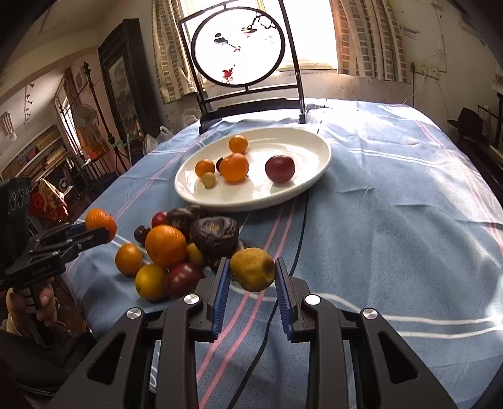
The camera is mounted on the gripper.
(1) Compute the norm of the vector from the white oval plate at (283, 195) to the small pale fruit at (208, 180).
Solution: around 13.9 cm
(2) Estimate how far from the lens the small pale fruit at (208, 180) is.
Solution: around 29.5 cm
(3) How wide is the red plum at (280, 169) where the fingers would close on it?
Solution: around 4.1 cm
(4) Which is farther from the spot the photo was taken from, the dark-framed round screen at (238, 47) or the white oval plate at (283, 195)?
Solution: the dark-framed round screen
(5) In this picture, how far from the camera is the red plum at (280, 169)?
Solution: around 24.9 cm
